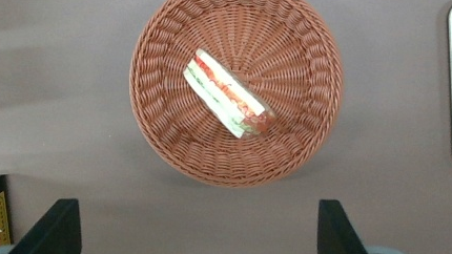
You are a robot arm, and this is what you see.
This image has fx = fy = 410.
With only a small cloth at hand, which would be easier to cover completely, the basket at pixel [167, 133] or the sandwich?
the sandwich
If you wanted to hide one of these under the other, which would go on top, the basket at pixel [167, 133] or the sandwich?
the basket
